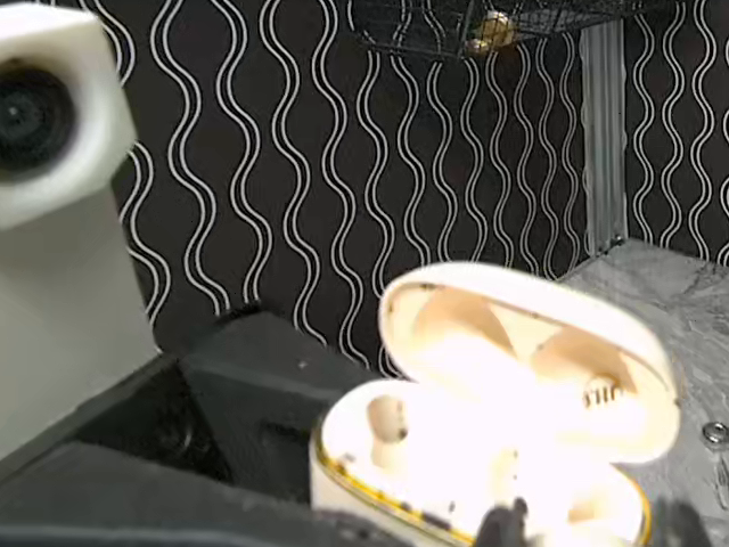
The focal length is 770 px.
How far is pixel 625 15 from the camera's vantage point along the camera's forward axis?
2.583 feet

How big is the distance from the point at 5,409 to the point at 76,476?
3.5 centimetres

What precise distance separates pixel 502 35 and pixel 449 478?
51.9cm

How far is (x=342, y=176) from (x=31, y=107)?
56.3 cm

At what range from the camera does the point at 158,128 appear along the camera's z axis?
23.93 inches

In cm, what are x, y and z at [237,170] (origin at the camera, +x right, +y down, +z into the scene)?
(-9.3, -8.0, 65.3)

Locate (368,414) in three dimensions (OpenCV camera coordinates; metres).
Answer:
(0.002, 0.020, 0.131)

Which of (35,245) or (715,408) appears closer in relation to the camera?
(35,245)

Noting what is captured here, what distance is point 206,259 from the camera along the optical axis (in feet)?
2.175

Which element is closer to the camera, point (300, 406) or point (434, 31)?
point (300, 406)

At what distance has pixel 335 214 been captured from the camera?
2.368 feet

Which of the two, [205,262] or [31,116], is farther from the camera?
[205,262]

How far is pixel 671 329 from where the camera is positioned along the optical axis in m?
0.723

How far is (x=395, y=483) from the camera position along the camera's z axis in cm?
12.2

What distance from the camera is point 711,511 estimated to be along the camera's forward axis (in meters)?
0.523

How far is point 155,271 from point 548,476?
0.555 meters

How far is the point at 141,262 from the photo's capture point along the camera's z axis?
0.633m
